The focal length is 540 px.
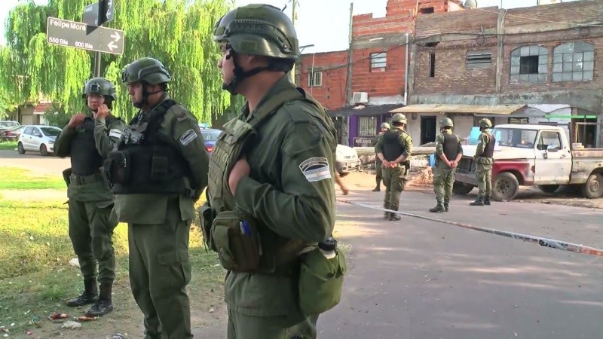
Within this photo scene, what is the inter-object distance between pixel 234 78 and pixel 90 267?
126 inches

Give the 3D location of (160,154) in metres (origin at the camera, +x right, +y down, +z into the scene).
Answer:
(-0.93, -0.10, 3.56)

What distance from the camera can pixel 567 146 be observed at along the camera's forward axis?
1354cm

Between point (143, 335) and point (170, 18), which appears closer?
point (143, 335)

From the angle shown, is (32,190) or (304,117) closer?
(304,117)

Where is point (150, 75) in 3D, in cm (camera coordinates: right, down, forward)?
(-104, -65, 373)

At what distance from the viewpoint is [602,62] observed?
2222 cm

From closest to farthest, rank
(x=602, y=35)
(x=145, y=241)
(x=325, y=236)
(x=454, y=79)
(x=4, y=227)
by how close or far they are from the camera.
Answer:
(x=325, y=236)
(x=145, y=241)
(x=4, y=227)
(x=602, y=35)
(x=454, y=79)

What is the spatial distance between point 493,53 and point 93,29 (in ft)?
74.0

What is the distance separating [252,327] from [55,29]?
4.69 metres

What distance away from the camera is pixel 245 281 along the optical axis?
2.16m

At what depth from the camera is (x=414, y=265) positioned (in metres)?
6.44

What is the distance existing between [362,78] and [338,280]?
28478 millimetres

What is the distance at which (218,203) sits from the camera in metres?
2.21

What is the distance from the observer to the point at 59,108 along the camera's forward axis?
26.6 metres

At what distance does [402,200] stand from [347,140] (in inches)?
702

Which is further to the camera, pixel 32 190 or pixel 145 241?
pixel 32 190

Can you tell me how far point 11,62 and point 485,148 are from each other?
18495 millimetres

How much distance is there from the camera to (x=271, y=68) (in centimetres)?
223

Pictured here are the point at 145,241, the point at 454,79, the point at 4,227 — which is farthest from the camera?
the point at 454,79

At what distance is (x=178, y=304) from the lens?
11.4 ft

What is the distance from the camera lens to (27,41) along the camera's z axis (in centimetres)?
2086

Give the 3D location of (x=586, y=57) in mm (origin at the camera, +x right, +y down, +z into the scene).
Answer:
(11937, -4683, 22672)
